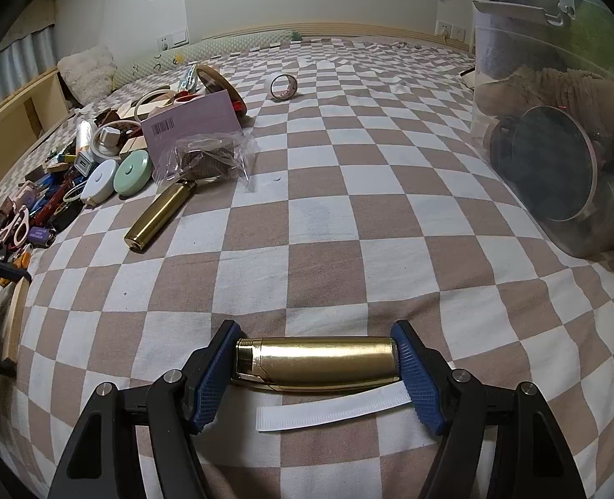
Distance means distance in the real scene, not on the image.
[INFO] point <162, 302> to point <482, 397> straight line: 149 millimetres
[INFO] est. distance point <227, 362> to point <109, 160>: 266 millimetres
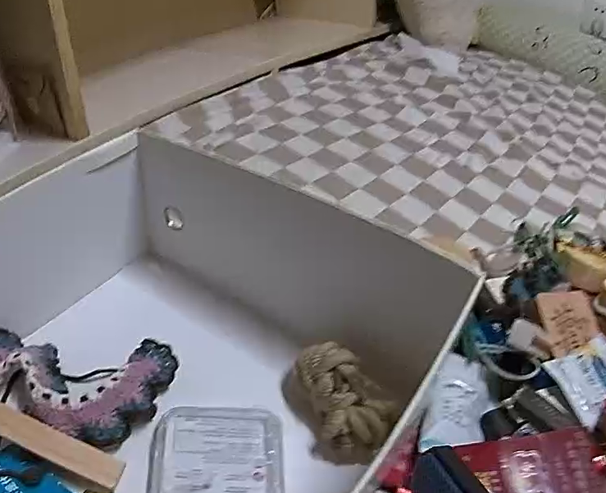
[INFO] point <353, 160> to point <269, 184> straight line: 299 millimetres
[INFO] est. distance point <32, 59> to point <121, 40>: 337 millimetres
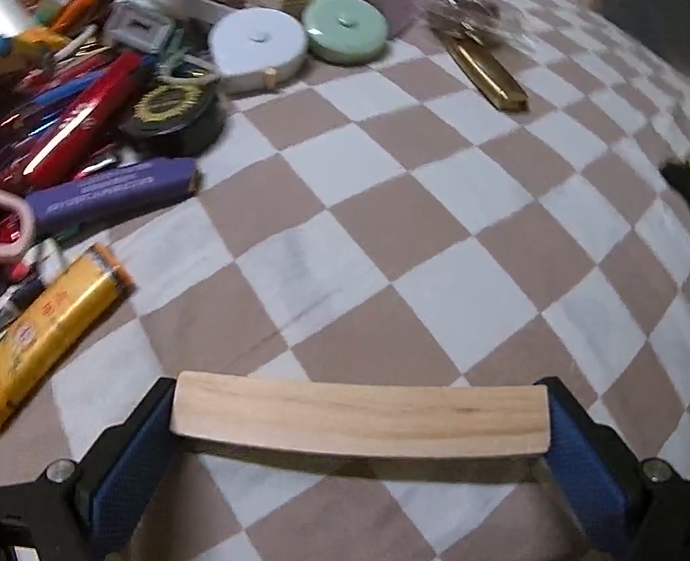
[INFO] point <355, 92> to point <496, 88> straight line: 77 millimetres
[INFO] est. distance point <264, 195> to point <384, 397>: 93 millimetres
